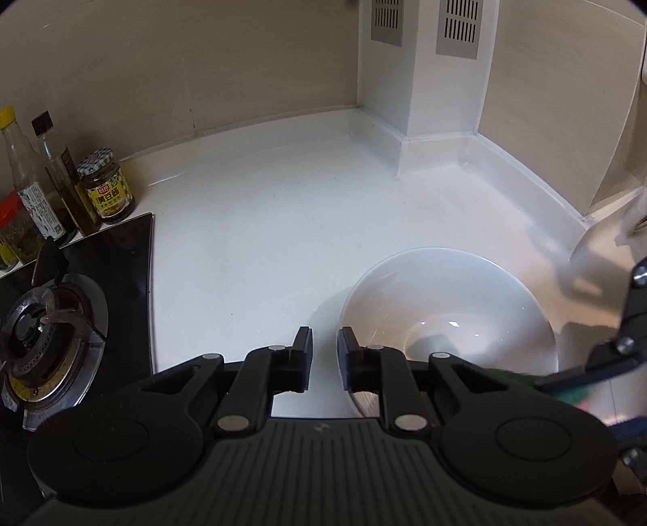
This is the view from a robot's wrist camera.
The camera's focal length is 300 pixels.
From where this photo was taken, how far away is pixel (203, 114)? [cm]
39.2 cm
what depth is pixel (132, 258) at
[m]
0.310 m
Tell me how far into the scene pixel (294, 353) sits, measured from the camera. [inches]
4.1 in
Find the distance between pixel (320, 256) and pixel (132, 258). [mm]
226 mm
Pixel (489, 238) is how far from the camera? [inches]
13.2 in
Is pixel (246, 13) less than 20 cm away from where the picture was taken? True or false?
false
